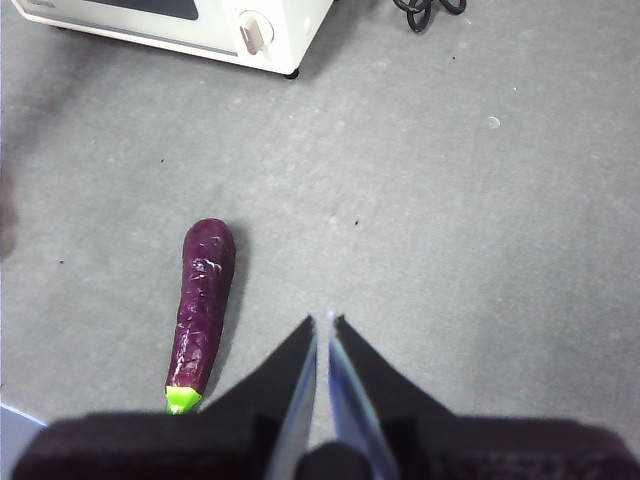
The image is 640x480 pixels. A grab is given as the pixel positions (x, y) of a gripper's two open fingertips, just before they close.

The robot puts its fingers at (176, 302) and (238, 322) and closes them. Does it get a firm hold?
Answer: Yes

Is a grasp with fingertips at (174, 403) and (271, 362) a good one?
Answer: No

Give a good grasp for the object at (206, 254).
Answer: [[163, 323], [255, 295]]

